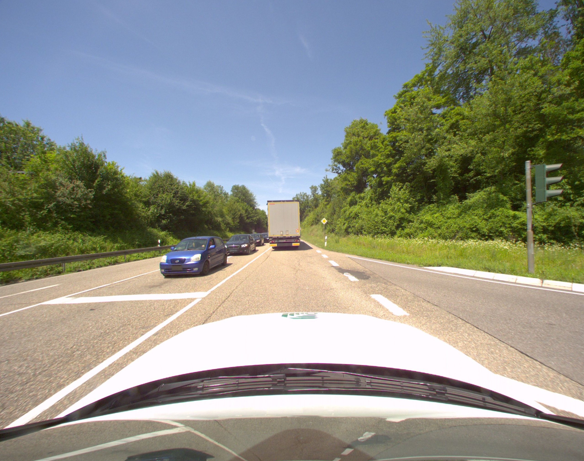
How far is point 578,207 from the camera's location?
12360 millimetres

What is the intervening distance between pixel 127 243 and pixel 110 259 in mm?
3706

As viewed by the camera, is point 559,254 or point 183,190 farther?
point 183,190

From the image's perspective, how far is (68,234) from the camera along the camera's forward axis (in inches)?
575

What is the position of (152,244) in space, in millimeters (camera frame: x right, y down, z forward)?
(-12974, 1281, 20957)

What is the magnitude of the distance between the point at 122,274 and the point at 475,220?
70.1ft

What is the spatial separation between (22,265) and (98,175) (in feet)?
32.8

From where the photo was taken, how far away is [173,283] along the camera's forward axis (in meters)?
7.23

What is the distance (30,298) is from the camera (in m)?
6.15

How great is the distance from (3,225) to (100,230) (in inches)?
210

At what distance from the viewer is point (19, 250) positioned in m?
11.0

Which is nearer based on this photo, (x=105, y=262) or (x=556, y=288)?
(x=556, y=288)

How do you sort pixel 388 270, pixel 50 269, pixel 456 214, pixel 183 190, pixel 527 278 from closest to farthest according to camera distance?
pixel 527 278, pixel 388 270, pixel 50 269, pixel 456 214, pixel 183 190

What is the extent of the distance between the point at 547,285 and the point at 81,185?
947 inches

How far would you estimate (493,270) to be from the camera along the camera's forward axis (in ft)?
23.7

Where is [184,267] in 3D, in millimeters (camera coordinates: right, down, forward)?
(-3820, 1294, 8043)

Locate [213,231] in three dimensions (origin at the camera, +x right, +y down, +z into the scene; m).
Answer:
(-13.99, 0.12, 40.07)

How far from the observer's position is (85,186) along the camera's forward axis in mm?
16665

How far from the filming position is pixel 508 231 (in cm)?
1434

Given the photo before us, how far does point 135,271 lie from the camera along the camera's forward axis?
1028 centimetres

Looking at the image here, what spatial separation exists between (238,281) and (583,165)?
20.7 meters

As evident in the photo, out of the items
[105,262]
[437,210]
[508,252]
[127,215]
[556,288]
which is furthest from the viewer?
[127,215]

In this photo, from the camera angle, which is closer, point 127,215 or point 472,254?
point 472,254
